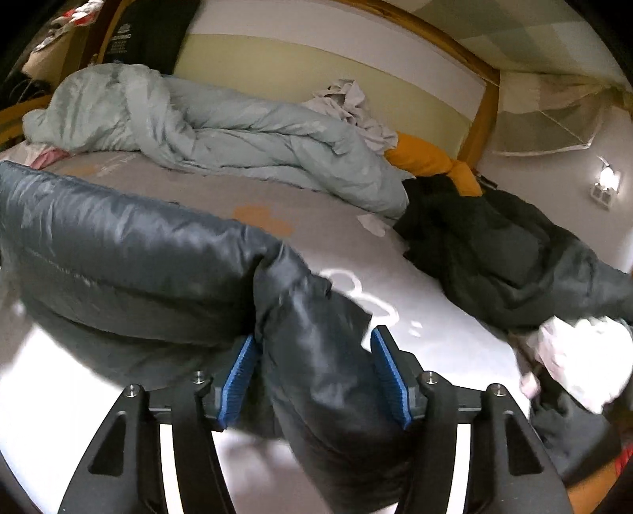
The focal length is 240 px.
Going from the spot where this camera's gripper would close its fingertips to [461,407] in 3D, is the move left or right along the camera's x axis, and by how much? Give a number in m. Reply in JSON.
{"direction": "right", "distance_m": 0.048}

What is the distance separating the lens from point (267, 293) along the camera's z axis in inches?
4.12

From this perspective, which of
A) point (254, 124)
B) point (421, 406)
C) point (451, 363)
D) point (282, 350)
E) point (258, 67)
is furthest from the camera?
point (258, 67)

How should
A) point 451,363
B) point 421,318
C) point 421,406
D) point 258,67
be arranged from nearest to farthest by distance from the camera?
point 421,406
point 451,363
point 421,318
point 258,67

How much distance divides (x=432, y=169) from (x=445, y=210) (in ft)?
1.714

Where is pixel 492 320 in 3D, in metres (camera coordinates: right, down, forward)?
(0.349, 0.104, 0.378)

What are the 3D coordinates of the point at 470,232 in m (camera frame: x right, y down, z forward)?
(0.272, -0.061, 0.364)

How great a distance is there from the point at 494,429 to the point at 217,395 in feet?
0.289

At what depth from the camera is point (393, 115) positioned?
0.902 metres

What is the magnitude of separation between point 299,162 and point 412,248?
41.3 cm

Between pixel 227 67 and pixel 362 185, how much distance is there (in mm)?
820

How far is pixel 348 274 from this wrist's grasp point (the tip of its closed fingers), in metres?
0.286

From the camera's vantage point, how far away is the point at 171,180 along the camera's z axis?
20.14 inches

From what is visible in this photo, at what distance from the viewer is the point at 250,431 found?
0.164 m

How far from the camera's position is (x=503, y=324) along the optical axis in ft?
1.165

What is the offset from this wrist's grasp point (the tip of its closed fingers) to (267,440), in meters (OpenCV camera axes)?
(-0.041, 0.107, 0.033)

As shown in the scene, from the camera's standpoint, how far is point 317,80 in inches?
31.93

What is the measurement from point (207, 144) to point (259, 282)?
0.646 m

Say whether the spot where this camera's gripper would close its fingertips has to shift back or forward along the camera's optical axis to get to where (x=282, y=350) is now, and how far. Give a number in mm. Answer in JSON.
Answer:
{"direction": "back", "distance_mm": 33}

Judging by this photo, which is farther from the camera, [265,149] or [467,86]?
[467,86]

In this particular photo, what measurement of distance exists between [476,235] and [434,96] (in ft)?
3.042

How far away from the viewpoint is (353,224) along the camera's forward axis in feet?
1.989

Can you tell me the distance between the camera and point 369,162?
67.3cm

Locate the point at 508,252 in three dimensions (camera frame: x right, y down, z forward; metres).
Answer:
(0.336, -0.027, 0.325)

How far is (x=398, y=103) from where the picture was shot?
2.844 feet

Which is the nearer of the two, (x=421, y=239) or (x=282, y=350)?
(x=282, y=350)

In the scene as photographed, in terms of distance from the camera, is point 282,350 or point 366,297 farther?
point 366,297
